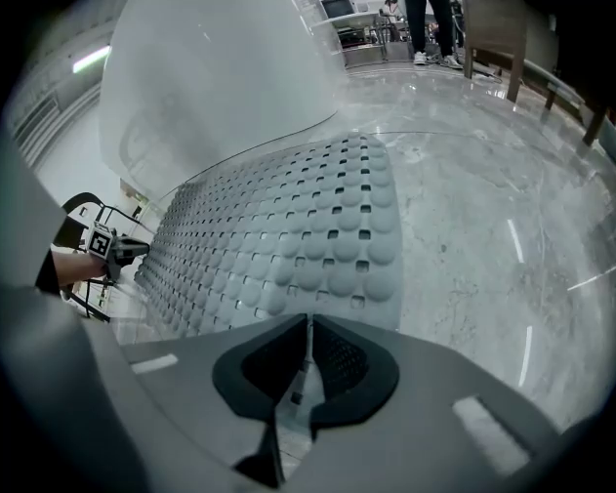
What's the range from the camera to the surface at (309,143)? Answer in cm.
About 24.9 centimeters.
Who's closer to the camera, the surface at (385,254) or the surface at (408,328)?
The surface at (408,328).
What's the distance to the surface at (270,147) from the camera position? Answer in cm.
About 30.9 centimeters.
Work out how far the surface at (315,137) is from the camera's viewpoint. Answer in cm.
About 25.6 centimeters.
